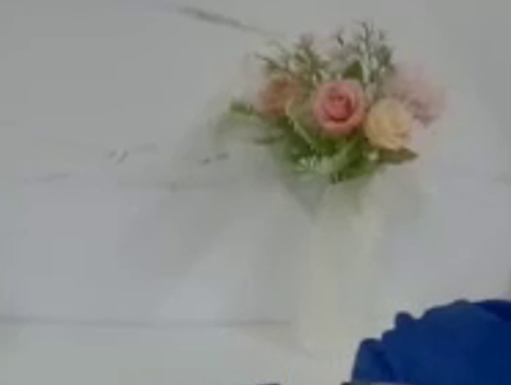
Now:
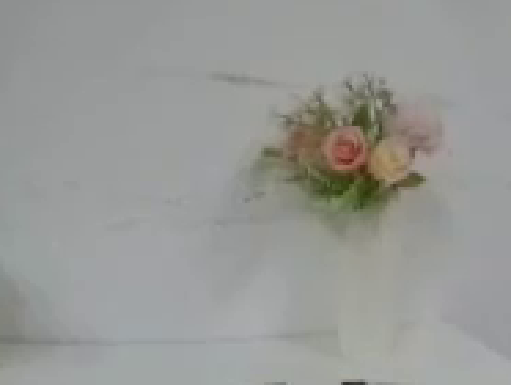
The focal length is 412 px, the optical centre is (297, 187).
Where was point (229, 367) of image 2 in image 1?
[168, 356]
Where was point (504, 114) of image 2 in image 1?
[491, 100]
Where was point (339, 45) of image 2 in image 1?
out of view
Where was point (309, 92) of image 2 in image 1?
[293, 40]
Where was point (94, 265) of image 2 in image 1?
[17, 224]
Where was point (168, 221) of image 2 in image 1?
[111, 178]
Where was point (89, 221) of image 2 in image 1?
[14, 169]
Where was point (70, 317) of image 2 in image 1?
out of view
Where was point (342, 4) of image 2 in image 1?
out of view
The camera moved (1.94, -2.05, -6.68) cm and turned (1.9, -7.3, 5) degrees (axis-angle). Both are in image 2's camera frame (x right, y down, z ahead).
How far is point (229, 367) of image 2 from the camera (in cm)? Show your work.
Same point in image 1: (168, 356)
Lens distortion: too large to triangulate
Estimated depth ~ 41.9 cm
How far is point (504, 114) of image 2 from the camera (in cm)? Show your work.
Same point in image 1: (491, 100)
Lens distortion: too large to triangulate
Estimated depth ~ 57.1 cm
